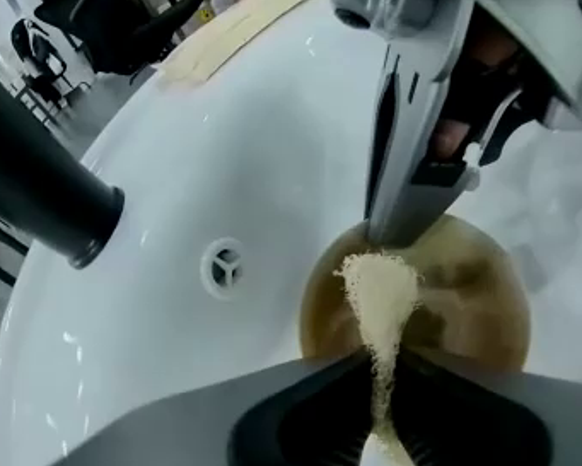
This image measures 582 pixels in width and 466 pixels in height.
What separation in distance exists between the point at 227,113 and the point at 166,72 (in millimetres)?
87

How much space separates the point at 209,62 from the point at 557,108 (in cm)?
22.1

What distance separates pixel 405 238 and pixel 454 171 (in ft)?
0.15

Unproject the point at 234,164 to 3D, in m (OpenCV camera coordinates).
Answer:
(-0.031, -0.036, 0.142)

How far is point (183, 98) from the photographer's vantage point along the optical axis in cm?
16.8

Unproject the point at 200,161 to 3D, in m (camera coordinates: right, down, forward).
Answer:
(-0.050, -0.038, 0.142)

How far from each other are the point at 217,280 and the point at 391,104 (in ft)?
0.39

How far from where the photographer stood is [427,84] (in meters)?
0.06

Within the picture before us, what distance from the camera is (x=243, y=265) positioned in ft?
0.43

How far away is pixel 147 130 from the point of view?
0.521 feet

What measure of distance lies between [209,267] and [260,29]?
0.635ft

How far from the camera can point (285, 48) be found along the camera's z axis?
0.17 meters

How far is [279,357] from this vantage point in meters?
0.12

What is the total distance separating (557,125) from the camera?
6.1 cm

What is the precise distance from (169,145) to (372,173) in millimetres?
116

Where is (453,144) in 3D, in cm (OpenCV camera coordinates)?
(5.7, -3.3, 7.7)

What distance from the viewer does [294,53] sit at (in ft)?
0.56

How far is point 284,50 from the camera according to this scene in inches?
6.82
